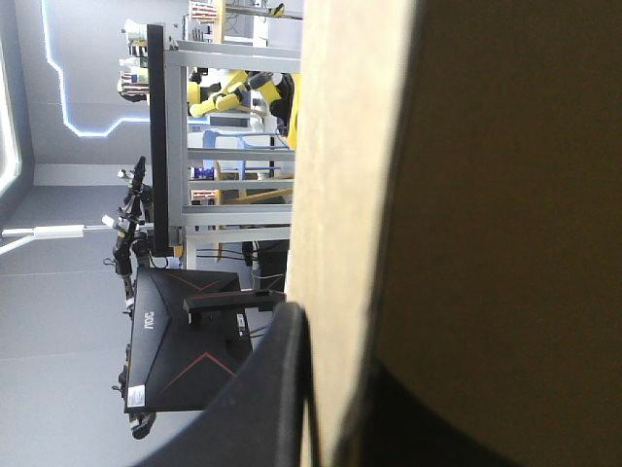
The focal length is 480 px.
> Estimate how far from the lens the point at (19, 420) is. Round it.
284 centimetres.
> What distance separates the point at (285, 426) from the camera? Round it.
7 centimetres.
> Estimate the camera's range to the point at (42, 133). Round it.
495 centimetres.
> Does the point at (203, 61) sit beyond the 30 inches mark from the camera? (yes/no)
Yes.
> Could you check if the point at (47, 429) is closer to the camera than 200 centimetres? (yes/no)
No.
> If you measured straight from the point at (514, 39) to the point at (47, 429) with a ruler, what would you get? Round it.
337 centimetres.
